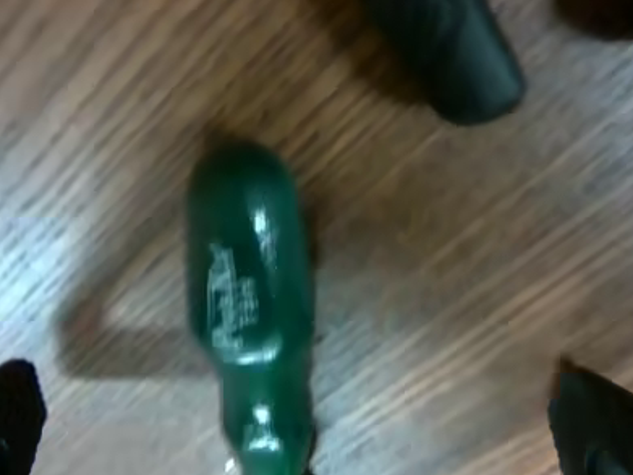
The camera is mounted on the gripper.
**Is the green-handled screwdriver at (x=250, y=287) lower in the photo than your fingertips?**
Nope

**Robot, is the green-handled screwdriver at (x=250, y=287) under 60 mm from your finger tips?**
Yep

